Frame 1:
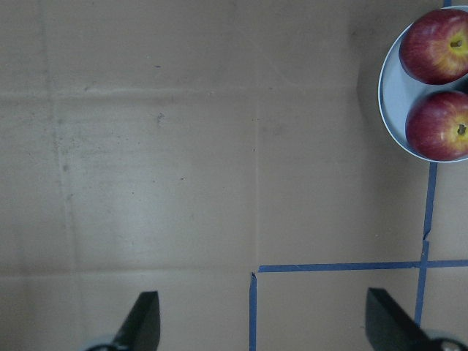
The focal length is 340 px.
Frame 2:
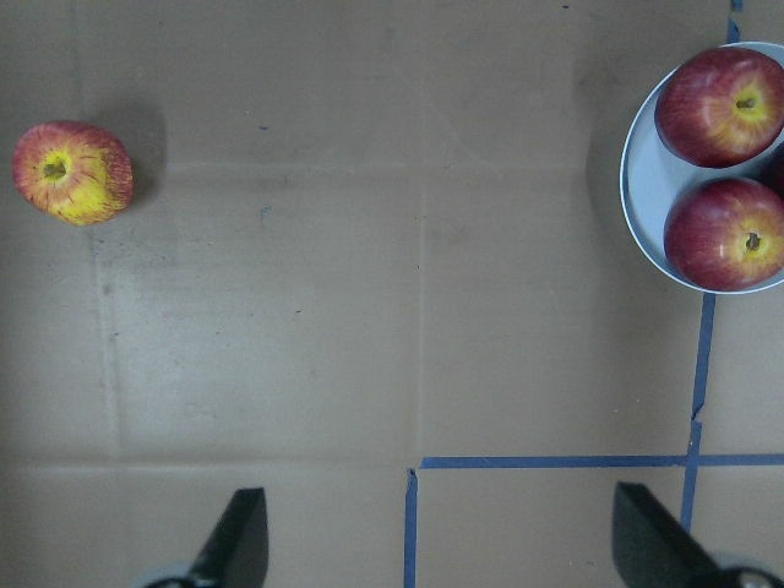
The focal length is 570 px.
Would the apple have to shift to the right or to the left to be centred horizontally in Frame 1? Left
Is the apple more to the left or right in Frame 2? Left
